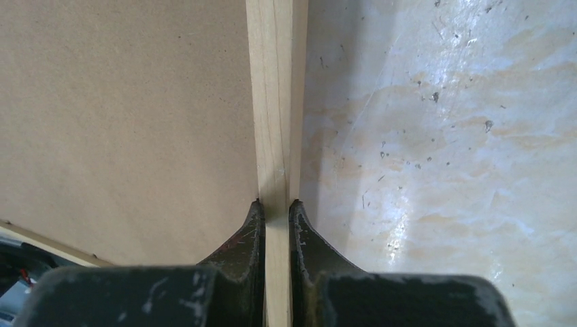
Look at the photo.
The front-to-back separation from pixel (241,153) back to pixel (132,237) is 112 millimeters.
The image puts pixel (331,142) at a depth of 170 millimeters.
Looking through the camera, pixel (297,211) is about 121 millimeters away.
The z-distance from the camera to pixel (465,42) is 122 millimeters.
The range from the camera to pixel (294,214) is 119 millimeters.
The camera sees pixel (248,136) at a depth of 173 millimeters.
